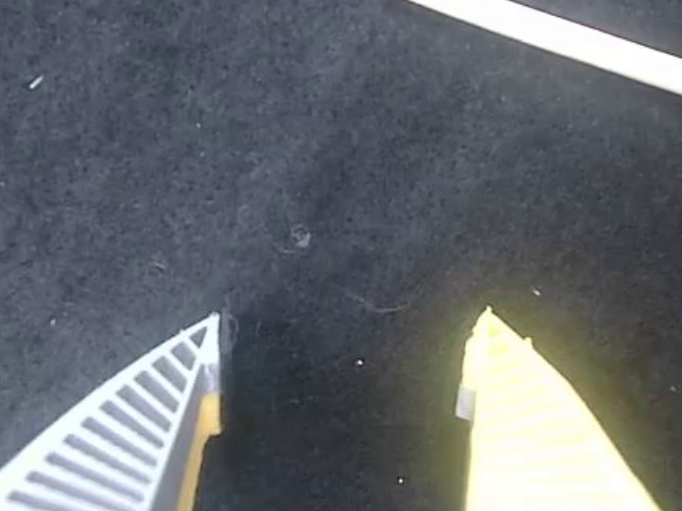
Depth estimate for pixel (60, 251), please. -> Close to 10.8 cm.
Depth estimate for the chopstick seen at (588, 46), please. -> Close to 11.2 cm.
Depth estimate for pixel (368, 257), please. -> Close to 11.1 cm.
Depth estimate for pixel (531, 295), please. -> Close to 11.2 cm.
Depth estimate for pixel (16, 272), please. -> Close to 10.8 cm.
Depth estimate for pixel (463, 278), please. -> Close to 11.2 cm.
